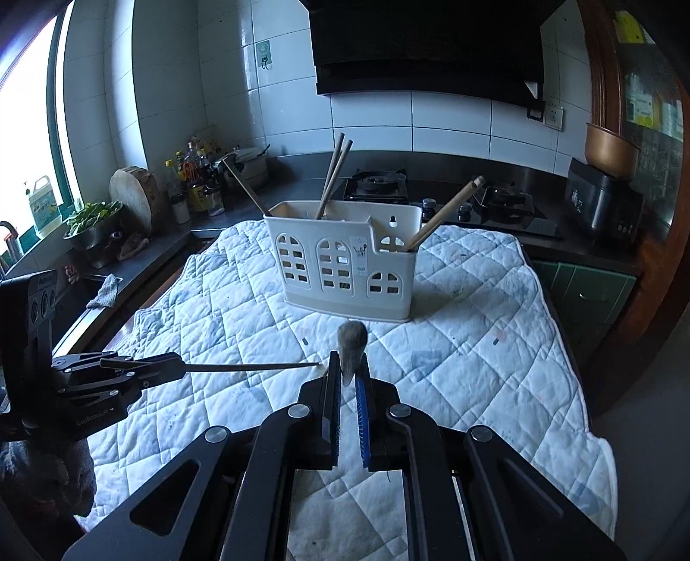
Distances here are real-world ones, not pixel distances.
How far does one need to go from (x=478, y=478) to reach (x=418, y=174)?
1.111 m

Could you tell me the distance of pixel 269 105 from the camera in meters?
0.932

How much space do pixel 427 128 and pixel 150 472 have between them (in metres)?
1.233

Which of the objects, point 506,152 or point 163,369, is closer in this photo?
point 163,369

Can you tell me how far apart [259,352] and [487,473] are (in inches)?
12.50

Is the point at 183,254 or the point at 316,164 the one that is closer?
the point at 183,254

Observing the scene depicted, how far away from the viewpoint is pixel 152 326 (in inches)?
14.82

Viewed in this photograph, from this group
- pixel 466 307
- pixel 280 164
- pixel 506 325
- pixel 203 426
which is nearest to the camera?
pixel 203 426

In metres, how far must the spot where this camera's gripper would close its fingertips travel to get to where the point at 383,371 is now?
0.181

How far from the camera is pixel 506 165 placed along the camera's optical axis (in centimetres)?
84.9

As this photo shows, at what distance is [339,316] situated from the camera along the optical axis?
1.229 ft

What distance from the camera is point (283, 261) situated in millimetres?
358

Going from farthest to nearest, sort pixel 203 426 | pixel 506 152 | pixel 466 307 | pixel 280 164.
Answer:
pixel 280 164, pixel 506 152, pixel 466 307, pixel 203 426

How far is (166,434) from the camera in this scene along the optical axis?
0.230 m

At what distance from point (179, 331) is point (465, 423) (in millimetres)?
427

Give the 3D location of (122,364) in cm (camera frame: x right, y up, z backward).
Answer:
(-17.6, -5.6, -15.1)

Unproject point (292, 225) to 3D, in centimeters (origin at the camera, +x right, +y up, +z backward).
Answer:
(-6.2, 8.2, -31.0)

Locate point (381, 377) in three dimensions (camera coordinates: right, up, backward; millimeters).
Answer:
(43, -95, -290)

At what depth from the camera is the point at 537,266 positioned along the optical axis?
576 mm

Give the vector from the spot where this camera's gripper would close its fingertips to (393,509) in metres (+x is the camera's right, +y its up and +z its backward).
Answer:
(0.043, -0.152, -0.044)

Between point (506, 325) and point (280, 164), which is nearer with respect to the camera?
point (506, 325)

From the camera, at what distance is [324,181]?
1.053 metres

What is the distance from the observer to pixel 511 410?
0.229 m

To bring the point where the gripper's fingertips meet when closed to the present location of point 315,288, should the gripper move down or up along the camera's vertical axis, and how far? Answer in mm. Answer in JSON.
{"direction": "up", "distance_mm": 45}

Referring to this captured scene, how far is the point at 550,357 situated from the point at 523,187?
93.4cm

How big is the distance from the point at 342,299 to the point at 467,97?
99.0 centimetres

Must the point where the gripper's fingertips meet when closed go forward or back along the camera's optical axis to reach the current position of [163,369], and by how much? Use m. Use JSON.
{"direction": "forward", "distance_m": 0.035}
